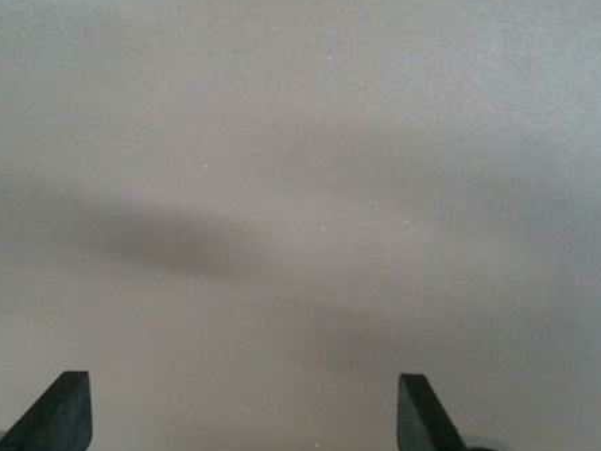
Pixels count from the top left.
Of the two, the point at (266, 49) and the point at (501, 330), which one is farther back? Answer in a sentence.
Of the pair the point at (266, 49) and the point at (501, 330), the one farther out is the point at (501, 330).
Camera distance of the point at (411, 236)? Answer in a sentence.
The point at (411, 236) appears at a camera distance of 0.259 m.
depth from camera for the point at (491, 292)
Answer in a sentence.
The camera is separated from the point at (491, 292) by 0.272 m.
The point at (551, 89) — depth? Answer in a sentence.
The distance from the camera to the point at (551, 89) is 0.241 m.
Guess how far the point at (39, 265) is from the lens. Answer in a sentence.
The camera sees the point at (39, 265) at a depth of 0.250 m.
how far is the point at (266, 49) from the point at (501, 330) in real life
Answer in a sentence.
Between the point at (501, 330) and the point at (266, 49), the distance is 0.187 m.
Estimate the camera's range to the point at (301, 342). Answer in a sentence.
The point at (301, 342) lies at roughly 0.273 m from the camera.
